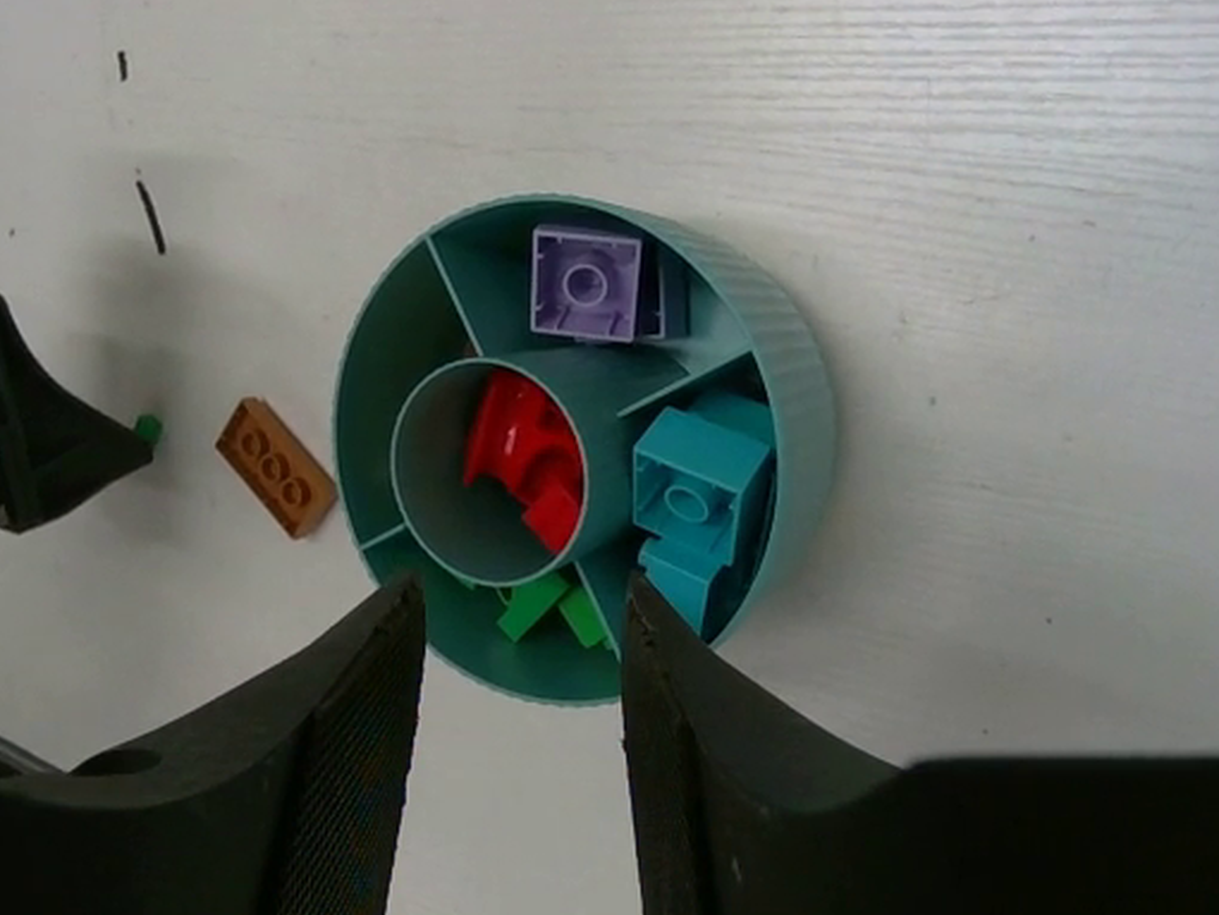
1. To get to the orange lego at (290, 483) in this view, which way must the purple brick at (589, 271) slide, left or right?
left
2. Imagine the robot picked up the purple brick at (589, 271) and placed it at the orange lego at (290, 483). Would it have moved the object closer to the camera or farther from the camera?
farther
3. Quick one: the purple brick at (589, 271) wider than 3 inches?
nope
4. Which way does the orange lego at (290, 483) have to go in the picture to reach the purple brick at (589, 271)? Up or down?
up
